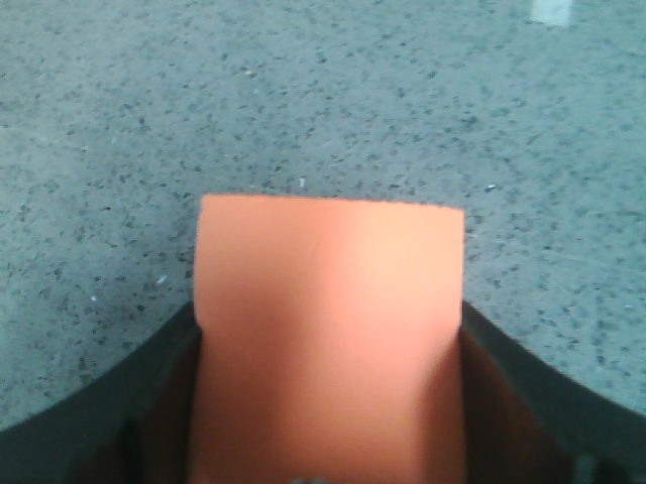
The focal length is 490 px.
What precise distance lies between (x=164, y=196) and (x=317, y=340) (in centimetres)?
10.1

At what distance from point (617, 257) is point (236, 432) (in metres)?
0.14

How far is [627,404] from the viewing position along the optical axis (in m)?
0.15

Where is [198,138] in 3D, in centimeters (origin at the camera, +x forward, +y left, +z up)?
(18.5, 4.7, 3.0)

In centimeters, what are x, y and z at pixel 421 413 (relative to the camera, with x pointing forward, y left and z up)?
(10.0, -2.0, -3.9)

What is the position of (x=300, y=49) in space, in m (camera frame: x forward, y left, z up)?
(0.195, 0.009, 0.067)

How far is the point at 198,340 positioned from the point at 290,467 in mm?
31

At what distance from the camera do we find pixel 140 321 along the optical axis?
166 mm

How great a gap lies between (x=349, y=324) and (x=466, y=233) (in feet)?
0.27

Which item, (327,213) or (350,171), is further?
(350,171)

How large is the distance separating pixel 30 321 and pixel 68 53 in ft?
0.34

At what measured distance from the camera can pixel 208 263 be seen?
104 millimetres

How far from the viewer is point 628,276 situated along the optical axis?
0.16 meters

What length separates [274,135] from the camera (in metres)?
0.18

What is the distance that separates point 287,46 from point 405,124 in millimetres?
57

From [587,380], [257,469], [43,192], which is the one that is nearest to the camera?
[257,469]

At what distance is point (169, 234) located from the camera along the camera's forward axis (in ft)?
0.57

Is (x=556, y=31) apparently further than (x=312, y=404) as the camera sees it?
Yes

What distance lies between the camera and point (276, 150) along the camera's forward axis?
18.3cm

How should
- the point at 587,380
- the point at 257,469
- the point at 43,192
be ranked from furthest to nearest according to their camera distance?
the point at 43,192 > the point at 587,380 > the point at 257,469

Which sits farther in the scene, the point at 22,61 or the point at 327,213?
the point at 22,61

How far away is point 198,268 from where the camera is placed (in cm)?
10.4

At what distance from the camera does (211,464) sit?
98 mm
